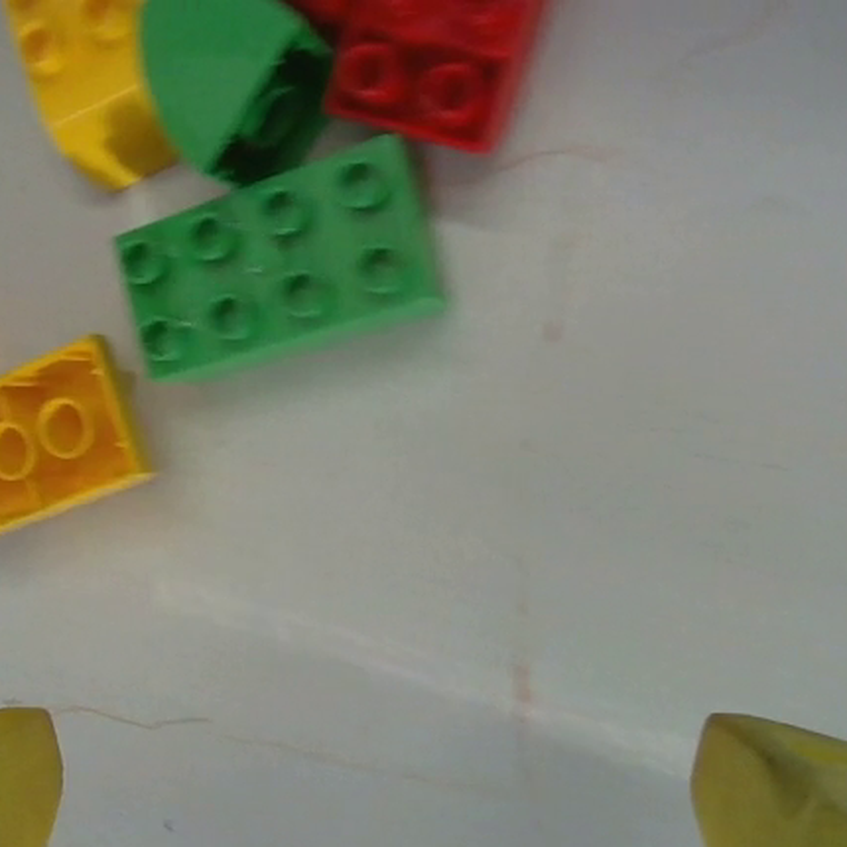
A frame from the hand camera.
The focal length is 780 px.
**Question:** Along the image's horizontal, which way should someone push the green lego seen at (235, 67) to move it toward the red lego seen at (426, 69), left or right?
a) left
b) right
**Answer:** b

**Question:** If the two objects switched spots, which would shift right in the camera's view, the green lego seen at (235, 67) or the red lego seen at (426, 69)?
a) the red lego
b) the green lego
**Answer:** b

**Question:** In a NumPy image array indexed as img[row, col] with row 0 at the top, is the row index of the red lego seen at (426, 69) larger than that of the small green studded plastic brick seen at (308, 257)?
a) no
b) yes
**Answer:** a

